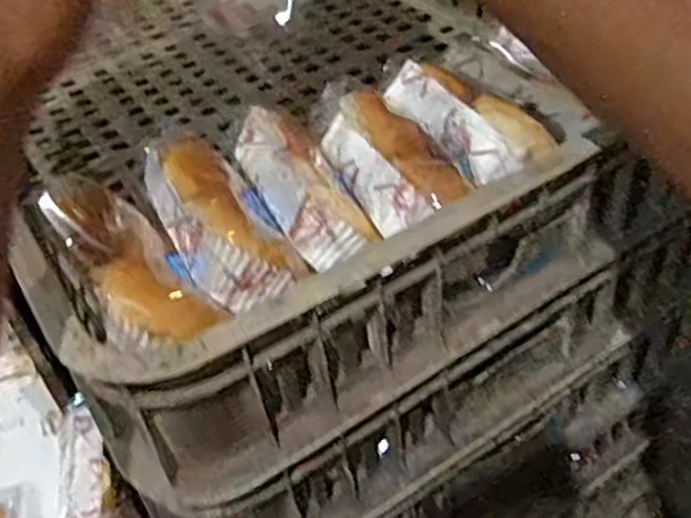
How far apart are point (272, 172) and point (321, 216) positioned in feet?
0.17

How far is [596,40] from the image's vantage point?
0.31 m

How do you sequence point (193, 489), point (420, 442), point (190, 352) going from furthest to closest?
point (420, 442) → point (193, 489) → point (190, 352)

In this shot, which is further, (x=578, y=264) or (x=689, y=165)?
(x=578, y=264)

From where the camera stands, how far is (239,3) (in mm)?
399

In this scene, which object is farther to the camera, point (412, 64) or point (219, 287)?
point (412, 64)

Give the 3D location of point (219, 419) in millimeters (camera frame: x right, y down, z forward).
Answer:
(-56, 72, 340)

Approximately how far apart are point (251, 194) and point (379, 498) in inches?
7.23

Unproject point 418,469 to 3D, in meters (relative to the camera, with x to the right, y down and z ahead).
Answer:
(0.041, 0.120, 0.427)

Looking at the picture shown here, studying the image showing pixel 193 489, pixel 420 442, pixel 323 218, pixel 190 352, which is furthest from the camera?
pixel 420 442

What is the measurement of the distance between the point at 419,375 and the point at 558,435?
0.19 m

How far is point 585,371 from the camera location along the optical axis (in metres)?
0.48

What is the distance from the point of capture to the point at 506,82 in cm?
44.3

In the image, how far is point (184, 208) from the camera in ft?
1.23

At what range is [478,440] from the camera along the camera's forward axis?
452mm

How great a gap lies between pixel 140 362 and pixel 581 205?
232 millimetres

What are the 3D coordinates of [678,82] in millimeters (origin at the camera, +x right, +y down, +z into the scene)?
(132, -70, 291)

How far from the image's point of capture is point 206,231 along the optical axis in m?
0.36

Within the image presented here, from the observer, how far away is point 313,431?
354 millimetres

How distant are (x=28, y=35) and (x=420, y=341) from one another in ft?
0.72

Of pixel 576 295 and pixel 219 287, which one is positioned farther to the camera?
pixel 576 295

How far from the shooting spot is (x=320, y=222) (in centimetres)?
37.5

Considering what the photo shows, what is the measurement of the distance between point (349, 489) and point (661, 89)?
0.829 feet
